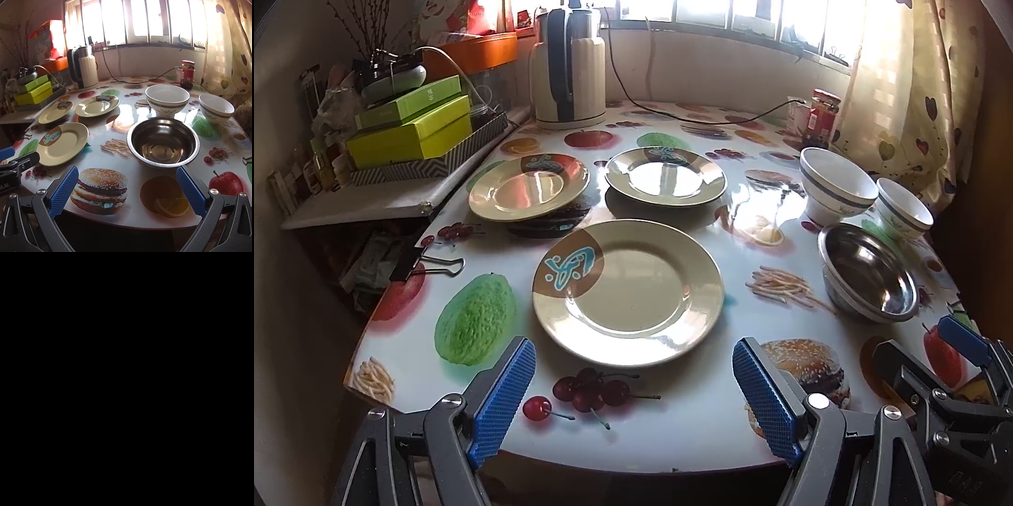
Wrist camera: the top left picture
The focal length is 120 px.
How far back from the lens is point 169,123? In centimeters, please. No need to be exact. 23 cm
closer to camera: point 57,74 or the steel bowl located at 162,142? The steel bowl located at 162,142
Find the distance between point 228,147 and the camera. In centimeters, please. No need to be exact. 20 cm
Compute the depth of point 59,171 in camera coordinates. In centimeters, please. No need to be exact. 20 cm
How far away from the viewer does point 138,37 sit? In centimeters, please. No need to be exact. 64 cm
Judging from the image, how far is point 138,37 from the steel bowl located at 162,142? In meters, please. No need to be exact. 0.76 m
